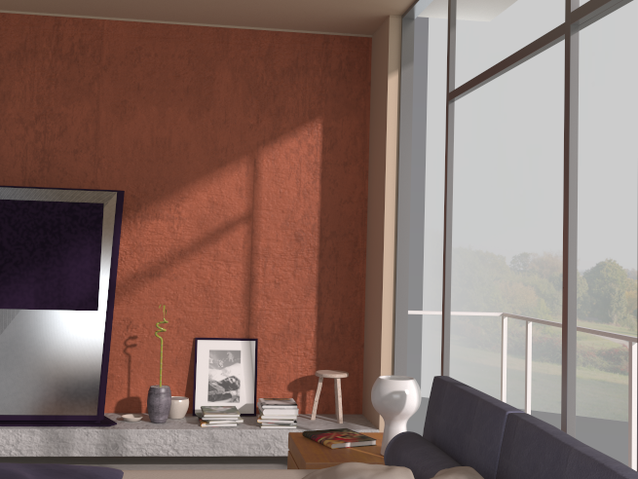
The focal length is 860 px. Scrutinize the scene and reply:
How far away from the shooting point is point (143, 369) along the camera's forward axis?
6.31 metres

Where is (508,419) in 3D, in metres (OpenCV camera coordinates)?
(0.61, 0.57, 2.79)

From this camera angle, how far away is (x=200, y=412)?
6.26m

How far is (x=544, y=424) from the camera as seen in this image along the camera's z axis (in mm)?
2608

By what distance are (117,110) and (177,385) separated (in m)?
2.06

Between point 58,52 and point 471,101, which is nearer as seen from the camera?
point 58,52

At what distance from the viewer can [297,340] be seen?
21.3 feet

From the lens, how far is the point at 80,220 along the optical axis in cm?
586

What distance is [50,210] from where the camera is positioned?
5840 millimetres

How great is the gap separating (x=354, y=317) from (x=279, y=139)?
1.46 m

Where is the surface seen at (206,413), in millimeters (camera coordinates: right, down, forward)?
(-759, 1174, 5907)

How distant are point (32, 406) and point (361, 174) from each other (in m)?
2.85

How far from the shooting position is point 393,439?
347 cm

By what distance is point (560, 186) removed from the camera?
22338mm

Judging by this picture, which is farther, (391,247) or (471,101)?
(471,101)

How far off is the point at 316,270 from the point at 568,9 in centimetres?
349

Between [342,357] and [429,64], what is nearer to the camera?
[342,357]

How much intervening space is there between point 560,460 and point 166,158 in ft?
14.8

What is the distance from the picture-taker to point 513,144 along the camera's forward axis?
23003mm

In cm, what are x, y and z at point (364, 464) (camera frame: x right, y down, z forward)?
(15, 74, 290)

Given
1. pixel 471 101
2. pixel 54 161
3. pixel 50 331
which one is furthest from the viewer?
pixel 471 101

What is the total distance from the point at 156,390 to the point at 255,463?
0.85 meters

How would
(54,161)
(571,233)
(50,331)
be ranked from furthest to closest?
(54,161) > (50,331) > (571,233)
